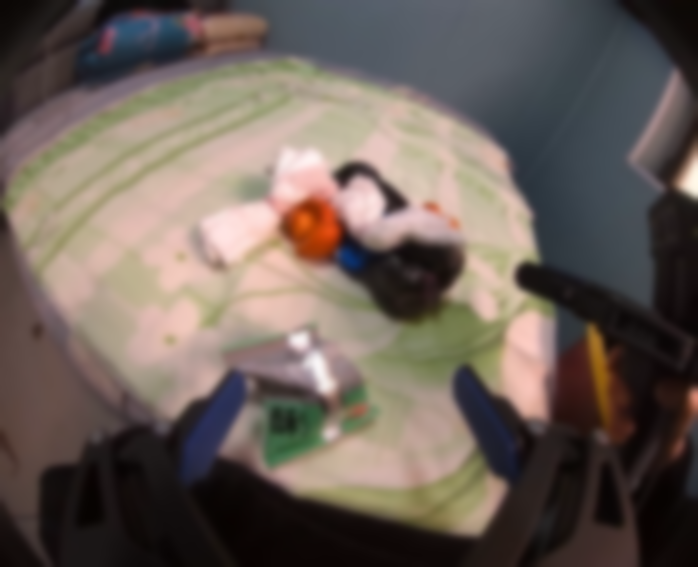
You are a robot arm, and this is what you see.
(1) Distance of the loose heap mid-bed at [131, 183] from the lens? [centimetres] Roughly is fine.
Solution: The depth is 24 centimetres.
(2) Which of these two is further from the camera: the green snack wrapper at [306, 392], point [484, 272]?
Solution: Point [484, 272] lies farther out.
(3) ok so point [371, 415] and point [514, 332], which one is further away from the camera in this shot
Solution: Point [514, 332] is farther.
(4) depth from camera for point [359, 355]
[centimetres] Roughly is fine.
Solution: Point [359, 355] sits about 20 centimetres away.
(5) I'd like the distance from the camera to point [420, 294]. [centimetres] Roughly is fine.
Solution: I'd say 21 centimetres.
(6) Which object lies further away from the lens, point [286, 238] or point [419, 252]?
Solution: Point [286, 238], I'd say.
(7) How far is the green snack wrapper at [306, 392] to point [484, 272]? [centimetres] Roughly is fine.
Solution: Just about 29 centimetres.
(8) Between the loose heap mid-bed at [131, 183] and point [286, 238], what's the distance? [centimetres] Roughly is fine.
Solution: It comes to 23 centimetres.
